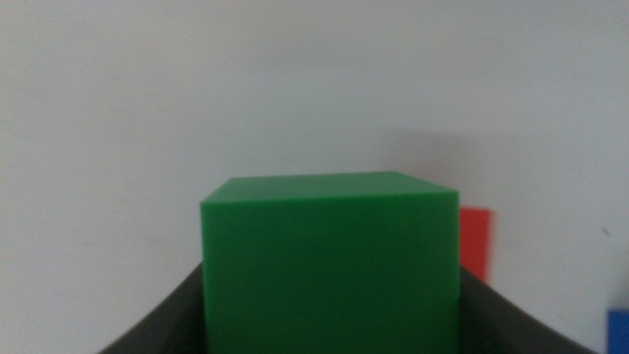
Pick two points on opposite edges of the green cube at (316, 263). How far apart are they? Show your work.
Real size: about 5.9 cm
Edges: (203, 263), (458, 263)
Size in the image = 458 - 203 = 255 px
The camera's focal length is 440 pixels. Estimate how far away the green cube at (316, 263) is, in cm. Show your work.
Depth = focal length * real size / size in the image = 440 * 5.9 / 255 = 10.2 cm
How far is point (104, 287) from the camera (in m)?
0.242
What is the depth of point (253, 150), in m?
0.263
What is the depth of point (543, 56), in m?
0.307
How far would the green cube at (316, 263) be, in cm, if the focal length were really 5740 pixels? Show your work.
Depth = focal length * real size / size in the image = 5740 * 5.9 / 255 = 132.8 cm
